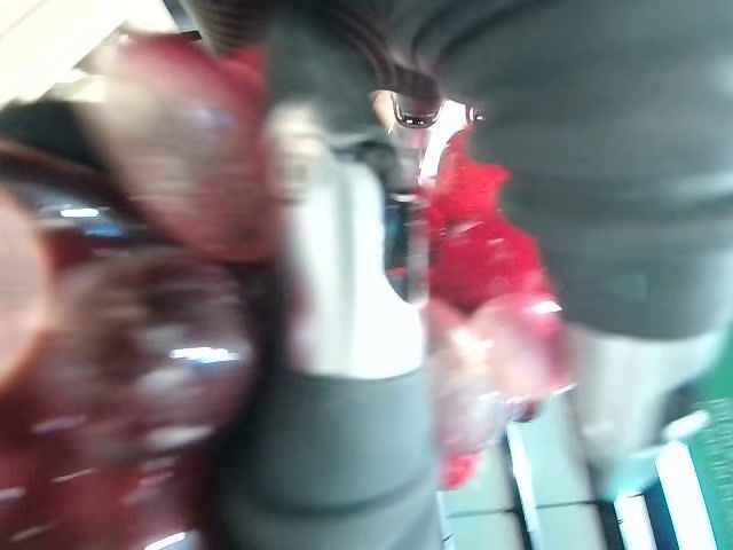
How do the point at column 365, row 220 and the point at column 41, row 73 compare, which is closer to the camera? -> point at column 365, row 220
How far off is the point at column 344, row 272 from whoever took this picture in cm? Round it. -> 7
Depth to the point at column 607, row 297, please. Report lengths in cm. Round it. -> 6
